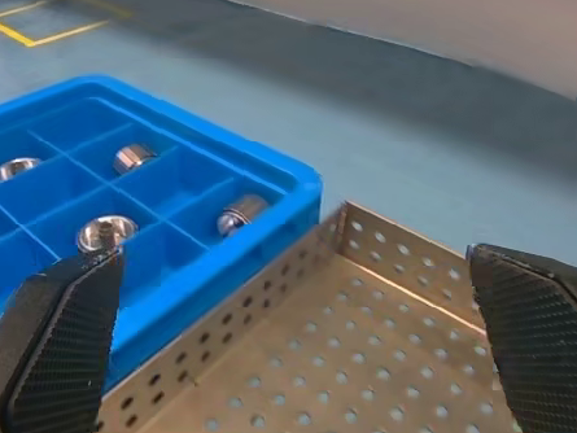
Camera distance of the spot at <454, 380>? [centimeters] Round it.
28 cm
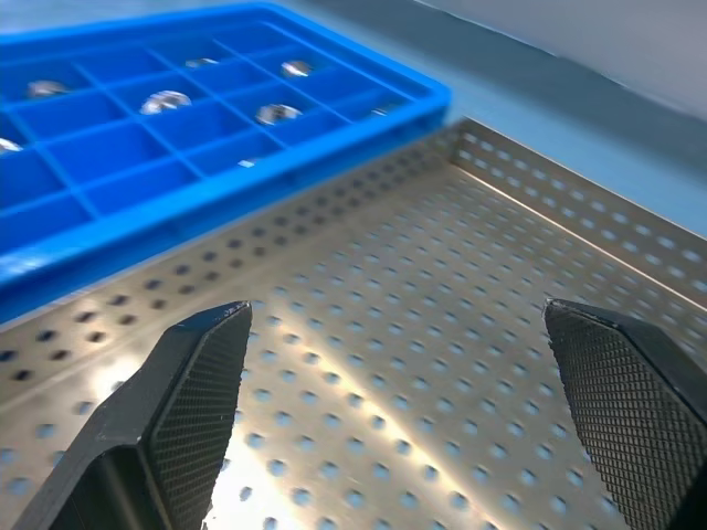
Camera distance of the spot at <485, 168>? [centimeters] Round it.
35 cm
